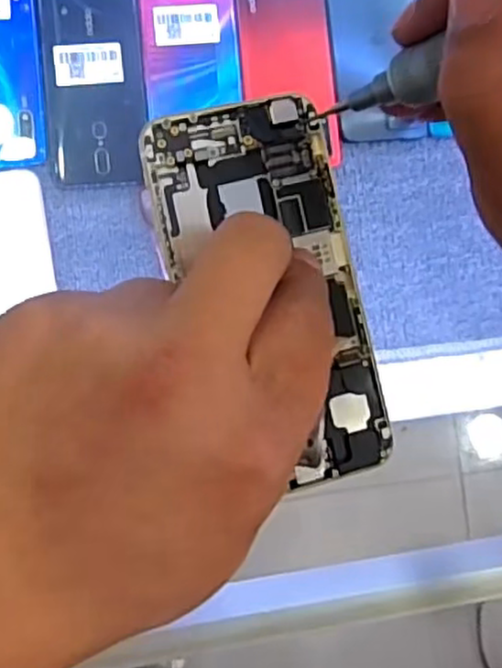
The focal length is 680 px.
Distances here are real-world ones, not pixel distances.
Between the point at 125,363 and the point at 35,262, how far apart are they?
13.42 inches

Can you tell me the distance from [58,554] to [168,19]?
43.2 cm

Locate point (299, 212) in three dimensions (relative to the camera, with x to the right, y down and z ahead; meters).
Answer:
(0.017, -0.044, 0.247)

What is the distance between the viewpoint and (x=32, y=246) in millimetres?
475

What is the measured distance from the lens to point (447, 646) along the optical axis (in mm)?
1346

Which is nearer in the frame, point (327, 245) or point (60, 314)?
point (60, 314)

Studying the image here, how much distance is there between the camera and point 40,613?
17.0cm

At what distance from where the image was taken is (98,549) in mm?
168

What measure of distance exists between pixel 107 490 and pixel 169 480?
0.048 feet

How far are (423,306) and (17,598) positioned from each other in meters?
0.459

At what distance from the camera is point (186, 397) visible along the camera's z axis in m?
0.164

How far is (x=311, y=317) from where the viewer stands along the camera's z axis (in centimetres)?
20.0

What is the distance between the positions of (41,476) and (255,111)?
0.478 ft

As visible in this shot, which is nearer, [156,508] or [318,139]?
[156,508]

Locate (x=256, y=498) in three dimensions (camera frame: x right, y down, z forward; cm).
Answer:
(0.0, 3.7, 16.9)

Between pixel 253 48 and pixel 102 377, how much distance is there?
1.356ft

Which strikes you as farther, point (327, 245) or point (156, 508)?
point (327, 245)

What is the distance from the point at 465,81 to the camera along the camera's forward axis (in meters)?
0.171

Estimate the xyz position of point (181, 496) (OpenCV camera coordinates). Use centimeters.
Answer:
(-1.7, 3.7, 16.7)

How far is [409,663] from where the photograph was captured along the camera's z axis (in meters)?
1.347

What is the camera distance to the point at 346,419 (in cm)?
26.0
